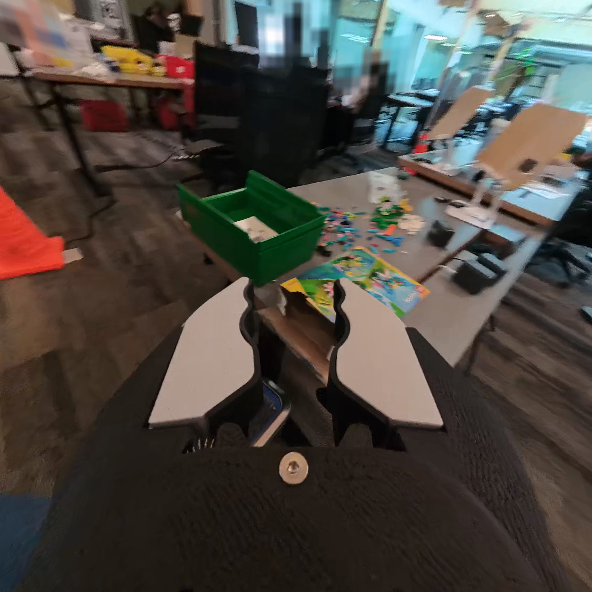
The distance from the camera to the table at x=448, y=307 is 0.60 metres.
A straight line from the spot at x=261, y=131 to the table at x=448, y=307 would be 1.24 metres long.
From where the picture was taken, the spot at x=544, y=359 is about 1.51 metres away.
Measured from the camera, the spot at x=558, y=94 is 4.12 metres away.
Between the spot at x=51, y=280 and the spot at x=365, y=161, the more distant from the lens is the spot at x=365, y=161.
